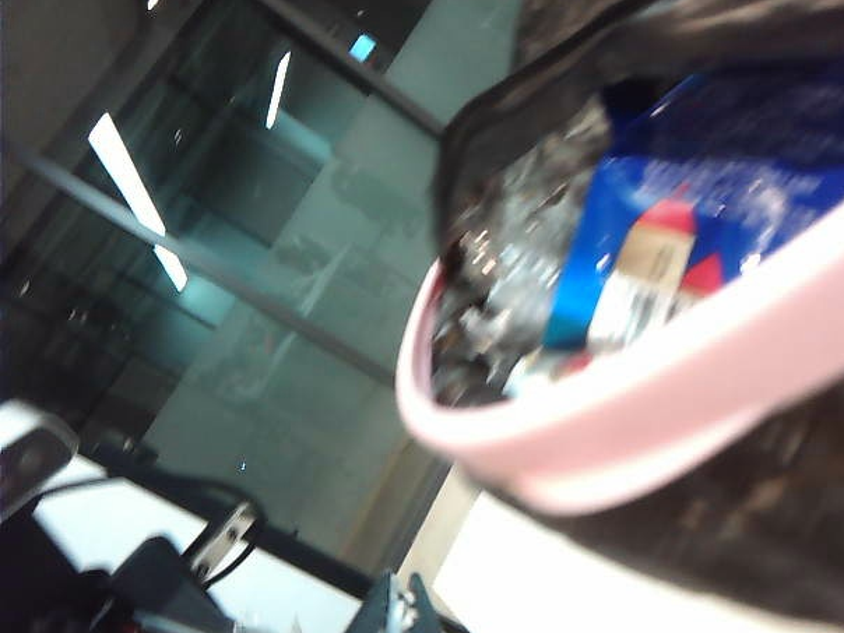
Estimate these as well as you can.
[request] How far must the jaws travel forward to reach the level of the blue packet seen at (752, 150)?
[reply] 7.0 centimeters
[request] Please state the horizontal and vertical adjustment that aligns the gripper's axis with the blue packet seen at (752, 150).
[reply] right 6.8 centimeters and up 4.5 centimeters
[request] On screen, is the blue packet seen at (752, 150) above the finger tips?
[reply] yes
